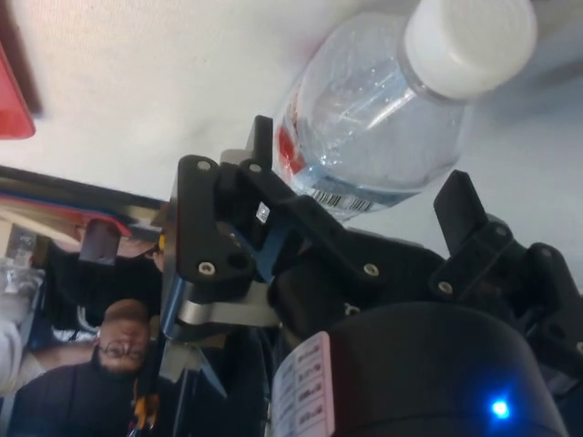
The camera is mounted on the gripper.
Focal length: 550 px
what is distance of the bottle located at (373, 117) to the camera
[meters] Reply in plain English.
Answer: Roughly 0.184 m.
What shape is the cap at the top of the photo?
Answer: It is round, like a short cylinder with a flat top.
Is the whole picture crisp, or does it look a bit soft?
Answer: It looks a bit soft and hazy overall, especially in the background.
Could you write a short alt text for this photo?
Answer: A black robotic gripper reaches toward a clear plastic bottle on a white surface, with a person upside down in the background.
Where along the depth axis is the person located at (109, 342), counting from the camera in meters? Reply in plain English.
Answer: About 1.906 m from the camera.
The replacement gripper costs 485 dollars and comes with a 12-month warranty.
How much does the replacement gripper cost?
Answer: 485 dollars
